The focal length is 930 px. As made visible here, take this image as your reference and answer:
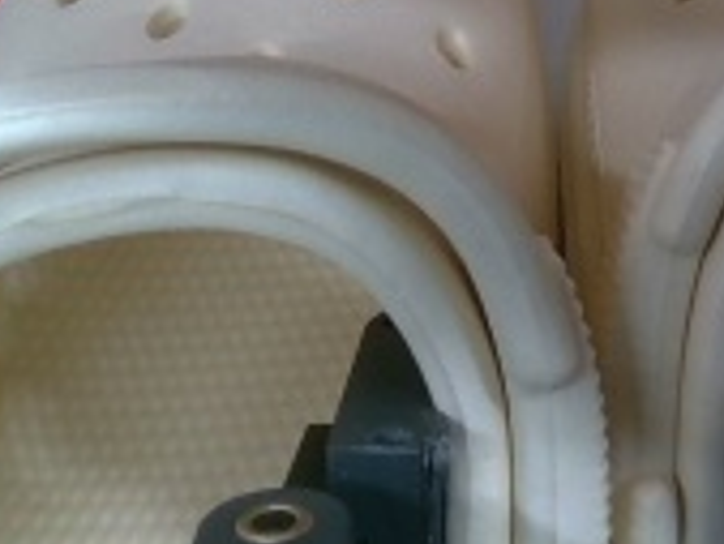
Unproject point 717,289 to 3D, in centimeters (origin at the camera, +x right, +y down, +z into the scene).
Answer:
(3.0, 0.1, 7.6)

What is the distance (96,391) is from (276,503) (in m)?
0.096

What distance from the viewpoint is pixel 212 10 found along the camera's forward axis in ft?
0.365

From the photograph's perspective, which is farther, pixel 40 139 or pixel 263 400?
pixel 263 400

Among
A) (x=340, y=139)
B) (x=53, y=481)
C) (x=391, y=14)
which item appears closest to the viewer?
(x=340, y=139)

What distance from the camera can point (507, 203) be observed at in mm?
76

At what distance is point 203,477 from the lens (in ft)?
0.516

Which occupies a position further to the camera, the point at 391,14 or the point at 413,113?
the point at 391,14

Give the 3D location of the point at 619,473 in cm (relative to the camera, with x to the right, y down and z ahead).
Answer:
(2.3, 1.8, 8.0)

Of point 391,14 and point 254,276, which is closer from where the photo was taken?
point 391,14

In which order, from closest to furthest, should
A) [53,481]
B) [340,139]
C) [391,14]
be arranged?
[340,139] < [391,14] < [53,481]

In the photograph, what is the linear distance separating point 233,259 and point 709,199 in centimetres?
10.9

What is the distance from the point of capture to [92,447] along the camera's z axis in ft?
0.521

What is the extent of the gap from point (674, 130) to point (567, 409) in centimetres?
2.6

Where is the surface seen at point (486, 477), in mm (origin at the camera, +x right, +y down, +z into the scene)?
(11, 17, 78)

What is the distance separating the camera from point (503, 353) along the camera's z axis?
77 millimetres

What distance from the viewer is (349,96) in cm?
7.6

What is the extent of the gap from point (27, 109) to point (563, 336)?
46 mm

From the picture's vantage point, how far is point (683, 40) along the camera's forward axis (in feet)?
0.339

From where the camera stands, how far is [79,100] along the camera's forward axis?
7.7 centimetres

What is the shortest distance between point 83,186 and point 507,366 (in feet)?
0.125

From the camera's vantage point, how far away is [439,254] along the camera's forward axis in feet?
0.259

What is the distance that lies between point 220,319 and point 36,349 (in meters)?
0.030
